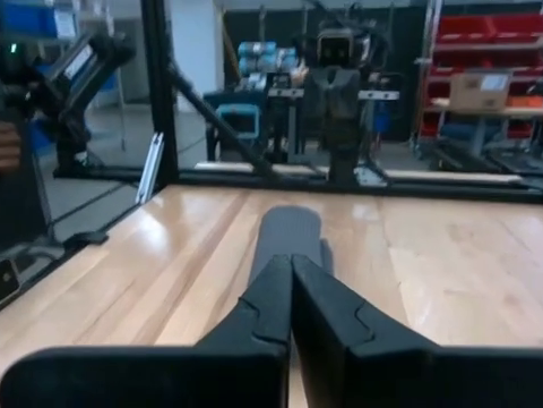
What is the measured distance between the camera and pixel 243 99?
2537mm

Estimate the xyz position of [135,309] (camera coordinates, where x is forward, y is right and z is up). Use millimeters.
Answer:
(380, -145, -112)

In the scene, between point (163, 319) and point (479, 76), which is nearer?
point (163, 319)

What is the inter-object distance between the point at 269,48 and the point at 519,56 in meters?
2.453

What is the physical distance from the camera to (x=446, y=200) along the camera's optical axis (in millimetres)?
684

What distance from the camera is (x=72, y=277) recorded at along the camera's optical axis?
437 millimetres

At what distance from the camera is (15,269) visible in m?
0.396

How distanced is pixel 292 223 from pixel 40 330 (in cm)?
29.8

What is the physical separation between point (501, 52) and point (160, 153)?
3.727 meters

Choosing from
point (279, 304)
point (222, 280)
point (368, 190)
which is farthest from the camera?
point (368, 190)

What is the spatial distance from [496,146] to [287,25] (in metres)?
2.226

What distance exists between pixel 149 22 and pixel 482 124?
284.8cm

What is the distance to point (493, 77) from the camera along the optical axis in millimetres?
2398

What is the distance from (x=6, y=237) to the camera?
219.6 centimetres

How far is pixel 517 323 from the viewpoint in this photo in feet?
1.197

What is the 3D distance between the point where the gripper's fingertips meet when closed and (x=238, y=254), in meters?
0.388

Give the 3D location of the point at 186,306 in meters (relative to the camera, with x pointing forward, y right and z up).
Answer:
(0.385, -0.091, -0.109)

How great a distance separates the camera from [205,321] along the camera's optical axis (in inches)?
14.34

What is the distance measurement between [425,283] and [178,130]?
0.549m

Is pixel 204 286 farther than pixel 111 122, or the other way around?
pixel 111 122

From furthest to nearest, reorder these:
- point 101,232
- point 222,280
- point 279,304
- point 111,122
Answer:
1. point 111,122
2. point 101,232
3. point 222,280
4. point 279,304

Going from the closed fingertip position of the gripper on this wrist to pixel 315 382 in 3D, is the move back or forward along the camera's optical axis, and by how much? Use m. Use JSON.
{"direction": "back", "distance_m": 0.032}

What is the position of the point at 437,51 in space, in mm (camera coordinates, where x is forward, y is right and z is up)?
(3537, 1565, 1440)

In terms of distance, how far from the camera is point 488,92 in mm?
2426

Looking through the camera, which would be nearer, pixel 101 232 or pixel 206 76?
pixel 101 232

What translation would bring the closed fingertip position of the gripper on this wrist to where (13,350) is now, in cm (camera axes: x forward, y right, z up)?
(21.0, -24.1, -11.4)

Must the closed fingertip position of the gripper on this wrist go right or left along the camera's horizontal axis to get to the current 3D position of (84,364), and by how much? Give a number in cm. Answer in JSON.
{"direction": "left", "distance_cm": 2.3}
